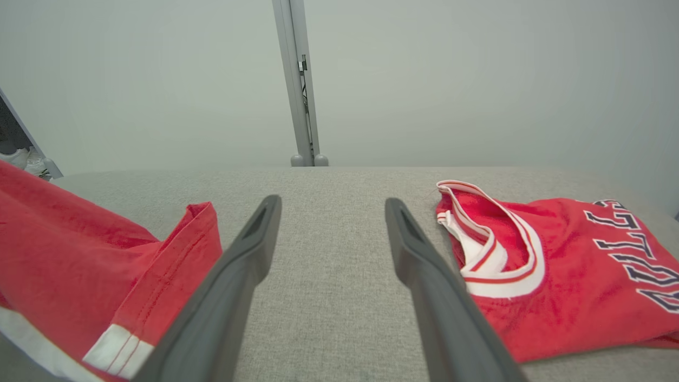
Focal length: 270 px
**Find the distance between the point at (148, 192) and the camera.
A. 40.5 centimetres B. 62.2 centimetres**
A

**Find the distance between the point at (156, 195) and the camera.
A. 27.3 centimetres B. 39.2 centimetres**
B

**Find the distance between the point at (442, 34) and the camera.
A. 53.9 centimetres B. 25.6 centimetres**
A

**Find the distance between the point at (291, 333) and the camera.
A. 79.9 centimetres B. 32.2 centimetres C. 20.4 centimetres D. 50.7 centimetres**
C

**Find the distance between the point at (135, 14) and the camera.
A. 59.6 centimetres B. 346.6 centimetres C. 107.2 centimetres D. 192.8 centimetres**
A

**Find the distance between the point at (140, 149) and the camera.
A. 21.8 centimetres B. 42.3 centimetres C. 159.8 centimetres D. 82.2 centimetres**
D

